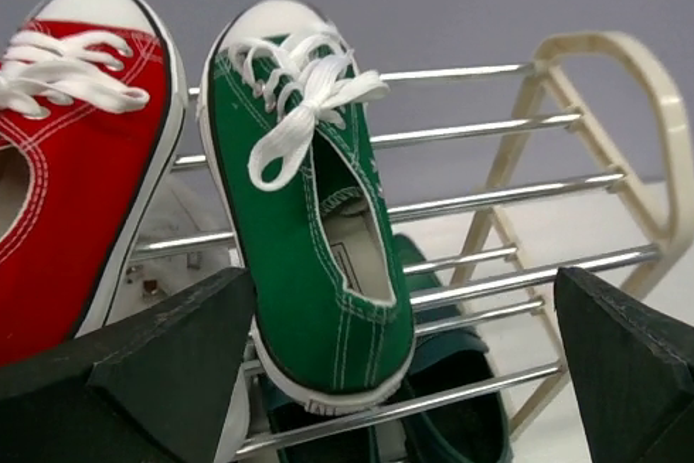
Exchanging the dark green loafer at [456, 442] with the green canvas sneaker, does the dark green loafer travel toward the image's right or left side? Left.
If detections are sorted by top-left-origin y in descending order, which comes first, the green canvas sneaker or the dark green loafer? The dark green loafer.
If the green canvas sneaker is the target, is a rightward correction in the camera view the wrong move? Yes.
To drag the dark green loafer toward the centre of the photo, which way should it be pulled, left or right? Left.
